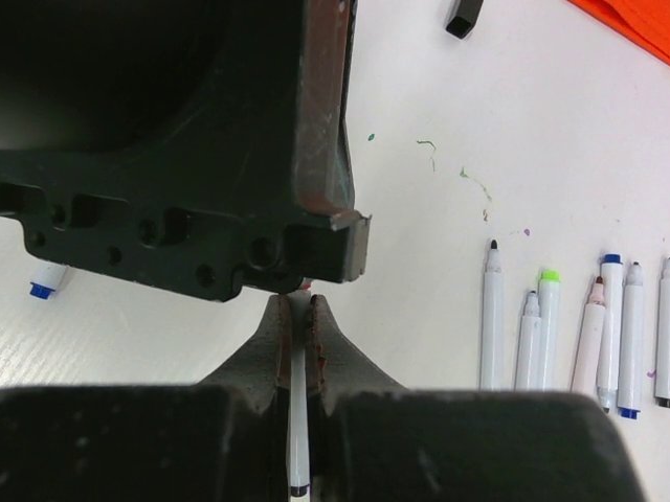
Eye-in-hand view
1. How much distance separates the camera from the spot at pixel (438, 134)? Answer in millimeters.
I'd say 244 millimeters.
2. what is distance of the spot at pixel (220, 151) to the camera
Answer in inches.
2.4 inches.
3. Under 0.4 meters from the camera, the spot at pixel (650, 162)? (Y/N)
Y
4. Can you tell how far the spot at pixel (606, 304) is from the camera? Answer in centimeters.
I'd say 25.1 centimeters.
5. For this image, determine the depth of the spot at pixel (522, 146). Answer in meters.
The depth is 0.259 meters.
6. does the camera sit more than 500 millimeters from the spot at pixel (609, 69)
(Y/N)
N
